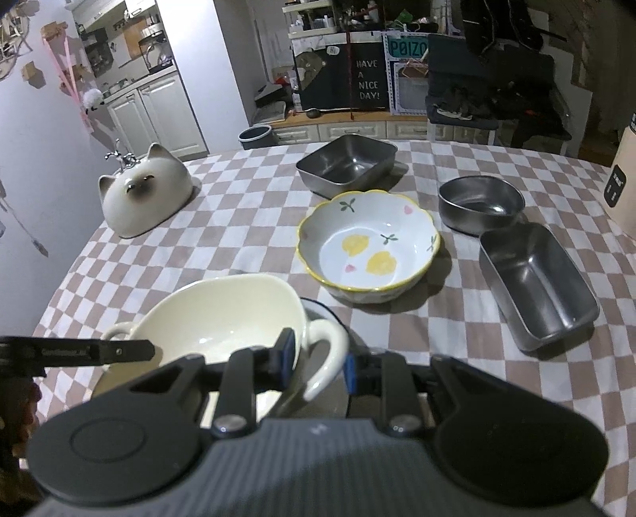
Give me the direct distance from the square steel tray located at <346, 163> to the surface at <148, 178>. No need to be exact. Answer in a sentence. The segment joining the square steel tray located at <346, 163> and the surface at <148, 178> has a length of 13 inches.
Estimate how far the surface at <346, 237> lies from the surface at <387, 248> in the physical scene. No need to be exact. Answer in a sentence. The surface at <346, 237> lies at a distance from the surface at <387, 248> of about 2 inches.
Find a cream bowl. Give the pixel, then the depth in inches. <223, 313>, 8 inches
How far back from the surface at <408, 78> is the surface at <278, 98> along the optical axis? No need to be exact. Answer in a sentence. The depth of the surface at <278, 98> exceeds that of the surface at <408, 78> by 20 inches.
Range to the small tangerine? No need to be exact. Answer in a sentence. I don't see the small tangerine anywhere in the frame.
